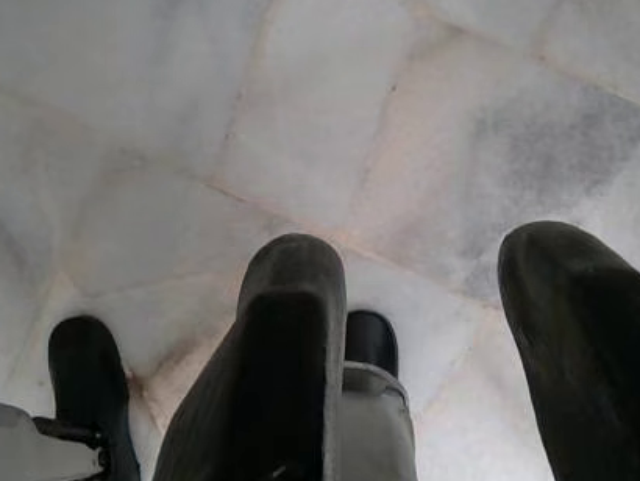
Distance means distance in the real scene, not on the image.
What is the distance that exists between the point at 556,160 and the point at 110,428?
0.502 m

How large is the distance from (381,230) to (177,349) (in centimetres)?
23.5

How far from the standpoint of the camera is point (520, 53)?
0.624 meters

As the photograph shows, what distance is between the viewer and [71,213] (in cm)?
65.0

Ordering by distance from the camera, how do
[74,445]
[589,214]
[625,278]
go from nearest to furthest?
[625,278] → [74,445] → [589,214]

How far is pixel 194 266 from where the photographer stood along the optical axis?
0.635m

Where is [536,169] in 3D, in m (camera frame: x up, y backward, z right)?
(0.071, -0.619, 0.215)

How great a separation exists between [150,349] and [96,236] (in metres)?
0.125

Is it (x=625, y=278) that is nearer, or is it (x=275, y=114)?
(x=625, y=278)

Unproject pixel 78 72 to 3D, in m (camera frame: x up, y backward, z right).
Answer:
(0.173, -0.663, -0.249)

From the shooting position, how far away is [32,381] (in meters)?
0.647

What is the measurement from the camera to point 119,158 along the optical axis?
66.0 centimetres

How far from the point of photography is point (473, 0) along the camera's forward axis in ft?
2.079

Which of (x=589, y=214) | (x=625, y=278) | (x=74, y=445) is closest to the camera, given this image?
(x=625, y=278)

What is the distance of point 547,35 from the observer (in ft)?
2.049

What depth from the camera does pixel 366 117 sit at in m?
0.632

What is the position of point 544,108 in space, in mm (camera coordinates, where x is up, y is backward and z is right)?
(132, -621, 224)

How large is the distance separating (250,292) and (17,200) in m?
0.654

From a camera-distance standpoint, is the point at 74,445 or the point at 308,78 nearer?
the point at 74,445

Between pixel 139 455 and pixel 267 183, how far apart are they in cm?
30.0

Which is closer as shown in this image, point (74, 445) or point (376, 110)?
point (74, 445)

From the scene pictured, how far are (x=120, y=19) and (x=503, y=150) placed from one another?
41.3 cm

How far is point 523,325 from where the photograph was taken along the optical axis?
0.091 meters
